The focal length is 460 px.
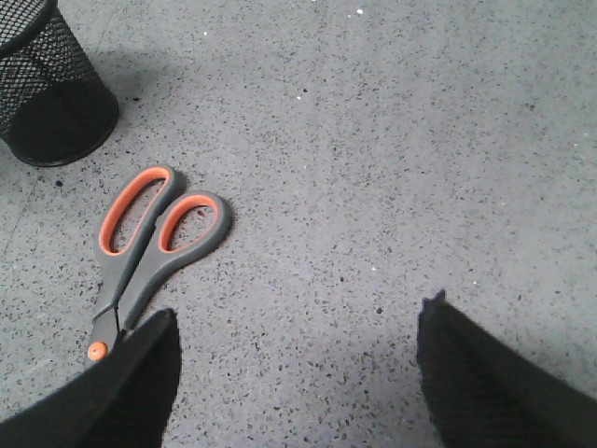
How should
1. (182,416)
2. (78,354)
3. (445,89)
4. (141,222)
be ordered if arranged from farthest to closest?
(445,89), (141,222), (78,354), (182,416)

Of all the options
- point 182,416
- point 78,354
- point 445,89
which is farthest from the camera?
point 445,89

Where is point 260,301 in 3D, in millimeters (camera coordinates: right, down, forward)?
(-23, 49, 256)

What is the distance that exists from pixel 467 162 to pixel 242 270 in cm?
15.6

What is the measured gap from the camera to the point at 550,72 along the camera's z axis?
321 mm

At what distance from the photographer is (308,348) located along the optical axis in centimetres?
24.0

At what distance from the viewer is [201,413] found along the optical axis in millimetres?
230

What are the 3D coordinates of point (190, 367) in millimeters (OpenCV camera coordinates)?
(-59, 80, 242)

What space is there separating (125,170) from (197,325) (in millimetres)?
127

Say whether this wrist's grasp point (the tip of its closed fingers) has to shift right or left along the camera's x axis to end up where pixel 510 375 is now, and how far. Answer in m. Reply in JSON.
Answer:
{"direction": "right", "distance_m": 0.035}

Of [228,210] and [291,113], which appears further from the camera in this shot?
[291,113]

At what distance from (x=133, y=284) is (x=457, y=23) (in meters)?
0.302

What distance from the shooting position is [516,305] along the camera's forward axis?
0.241 m

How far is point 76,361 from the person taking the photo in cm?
24.9

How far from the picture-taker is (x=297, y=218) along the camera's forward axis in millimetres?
281

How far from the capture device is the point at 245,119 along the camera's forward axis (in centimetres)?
32.8

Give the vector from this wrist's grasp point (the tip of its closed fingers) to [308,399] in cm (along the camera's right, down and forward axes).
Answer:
(0.2, 6.0, 11.1)

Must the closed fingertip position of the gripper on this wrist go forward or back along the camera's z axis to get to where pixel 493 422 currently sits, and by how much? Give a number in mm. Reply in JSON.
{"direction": "back", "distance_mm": 40}

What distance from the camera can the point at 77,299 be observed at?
0.269 metres

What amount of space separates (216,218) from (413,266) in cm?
11.8

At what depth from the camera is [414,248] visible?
0.862 ft

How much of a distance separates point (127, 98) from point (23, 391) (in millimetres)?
212

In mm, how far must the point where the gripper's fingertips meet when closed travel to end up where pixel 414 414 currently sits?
132

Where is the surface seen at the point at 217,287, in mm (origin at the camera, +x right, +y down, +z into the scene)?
(-49, 42, 264)

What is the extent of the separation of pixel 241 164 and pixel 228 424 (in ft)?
0.522

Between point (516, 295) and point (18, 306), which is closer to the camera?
point (516, 295)

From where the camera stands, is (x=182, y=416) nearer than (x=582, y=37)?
Yes
